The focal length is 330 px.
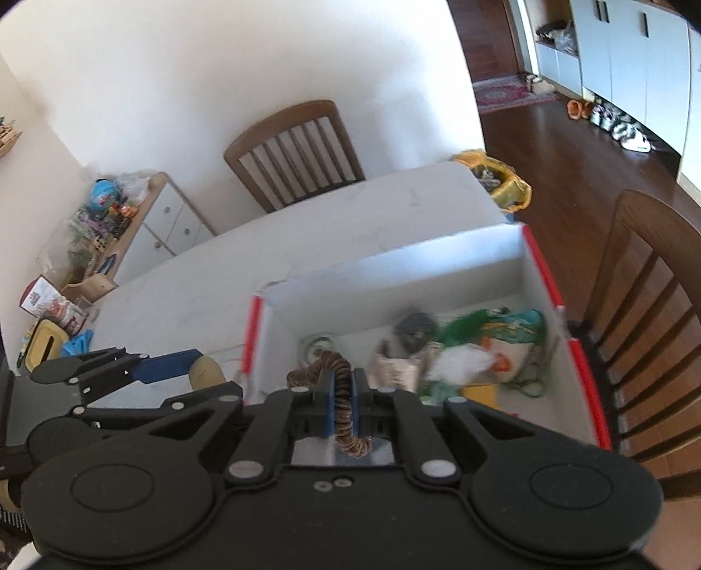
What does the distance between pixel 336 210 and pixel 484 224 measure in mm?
260

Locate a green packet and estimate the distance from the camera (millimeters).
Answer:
(504, 329), 270 millimeters

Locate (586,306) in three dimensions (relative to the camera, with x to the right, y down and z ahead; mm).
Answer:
(912, 26, 979)

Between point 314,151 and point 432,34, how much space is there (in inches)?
25.24

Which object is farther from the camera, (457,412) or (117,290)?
(117,290)

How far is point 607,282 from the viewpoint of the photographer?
453mm

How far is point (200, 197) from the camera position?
1313mm

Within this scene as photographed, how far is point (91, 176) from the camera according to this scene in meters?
1.084

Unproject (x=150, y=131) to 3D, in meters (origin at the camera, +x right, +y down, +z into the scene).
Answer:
(-0.780, -0.680, 1.024)

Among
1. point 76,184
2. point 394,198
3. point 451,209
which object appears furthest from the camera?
point 76,184

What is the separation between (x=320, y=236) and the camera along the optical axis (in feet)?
1.758

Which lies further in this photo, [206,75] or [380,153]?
[380,153]

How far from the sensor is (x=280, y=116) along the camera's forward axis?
39.74 inches

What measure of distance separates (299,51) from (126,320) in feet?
3.291

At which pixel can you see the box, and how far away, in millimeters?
(394, 268), 307 millimeters

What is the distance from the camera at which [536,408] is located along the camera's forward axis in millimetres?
258

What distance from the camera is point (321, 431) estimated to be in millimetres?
95

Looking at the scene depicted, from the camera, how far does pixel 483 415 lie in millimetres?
80

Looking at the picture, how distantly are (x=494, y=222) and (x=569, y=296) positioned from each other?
2.980 ft

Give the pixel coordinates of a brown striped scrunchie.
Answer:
(344, 406)
